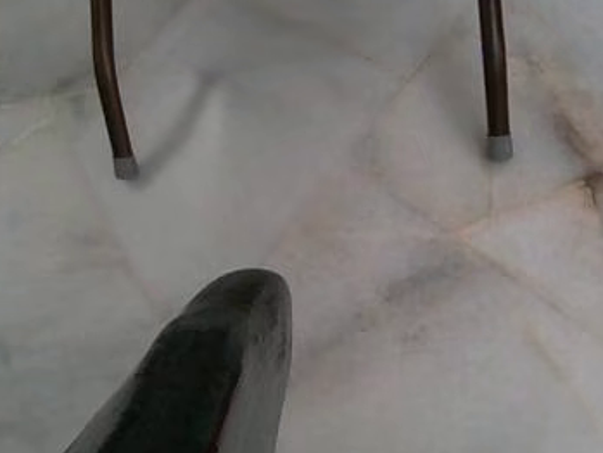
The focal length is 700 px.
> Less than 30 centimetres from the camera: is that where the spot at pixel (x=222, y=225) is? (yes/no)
No
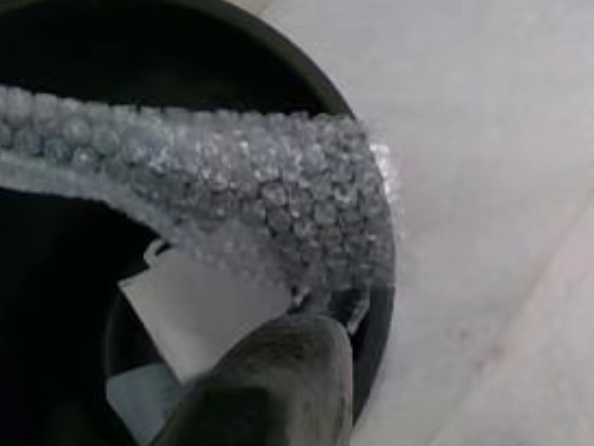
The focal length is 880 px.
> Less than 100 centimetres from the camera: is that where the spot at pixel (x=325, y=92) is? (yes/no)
Yes
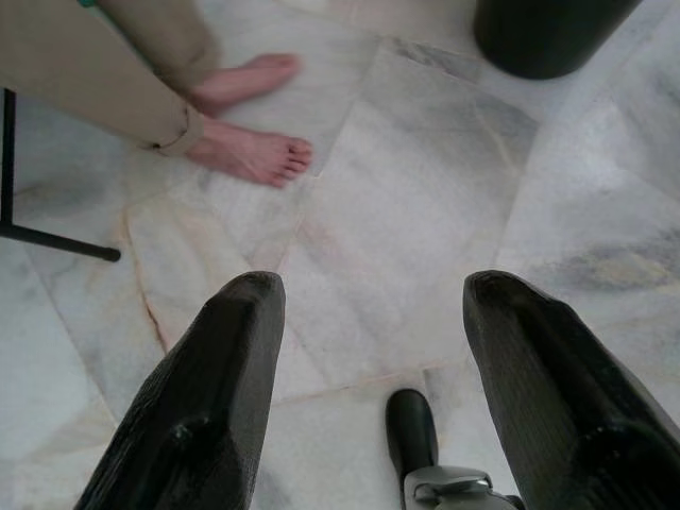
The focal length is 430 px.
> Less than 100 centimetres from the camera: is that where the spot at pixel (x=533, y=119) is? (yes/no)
Yes
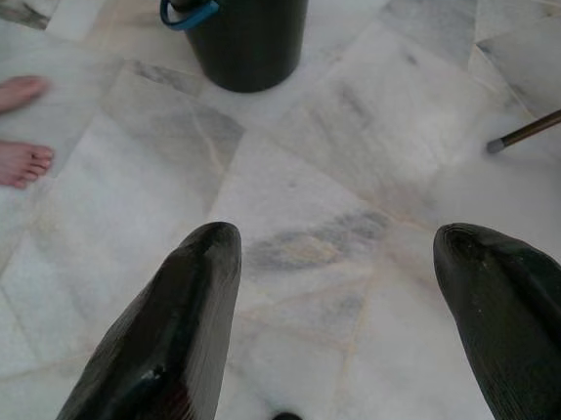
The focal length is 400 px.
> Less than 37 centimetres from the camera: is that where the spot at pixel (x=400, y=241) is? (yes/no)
No
